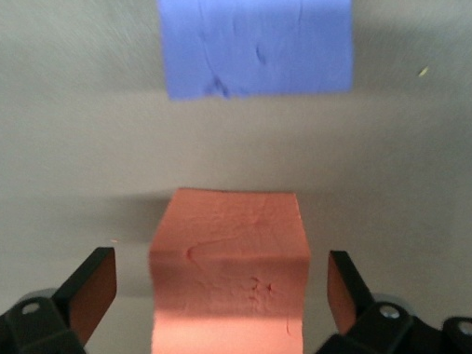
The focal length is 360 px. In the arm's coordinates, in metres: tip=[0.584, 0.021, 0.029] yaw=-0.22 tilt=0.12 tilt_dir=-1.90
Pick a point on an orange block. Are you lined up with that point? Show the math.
Orange block: pixel (230, 255)
Spot straight below the gripper: (222, 270)
Error right in the image ≈ 0.006 m
Error up in the image ≈ 0.021 m
Image right, in the arm's axes = (cos(yaw), sin(yaw)) = (cos(-0.22), sin(-0.22)) = (0.976, -0.218)
Image up, in the arm's axes = (-sin(yaw), cos(yaw)) = (0.218, 0.976)
Move = error right · image right + error up · image up = 0.006 · (0.976, -0.218) + 0.021 · (0.218, 0.976) = (0.010, 0.019) m
Target = tip + move = (0.584, 0.021) + (0.010, 0.019) = (0.594, 0.040) m
Length of the move = √(0.010² + 0.019²) = 0.021 m
Lined up (within 0.02 m)? 0.021 ≥ 0.02, so no
